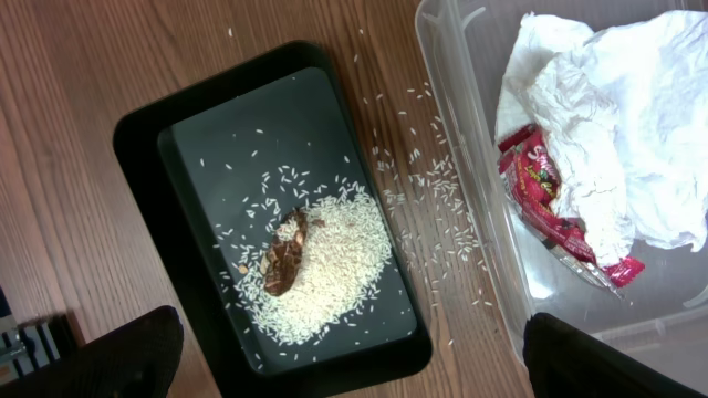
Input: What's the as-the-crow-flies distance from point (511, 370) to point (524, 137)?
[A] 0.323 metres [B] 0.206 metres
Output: B
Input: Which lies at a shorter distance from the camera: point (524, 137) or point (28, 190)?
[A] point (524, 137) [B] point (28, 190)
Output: A
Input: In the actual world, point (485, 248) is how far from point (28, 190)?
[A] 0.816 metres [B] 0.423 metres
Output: B
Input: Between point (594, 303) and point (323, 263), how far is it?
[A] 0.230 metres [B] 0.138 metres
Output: A
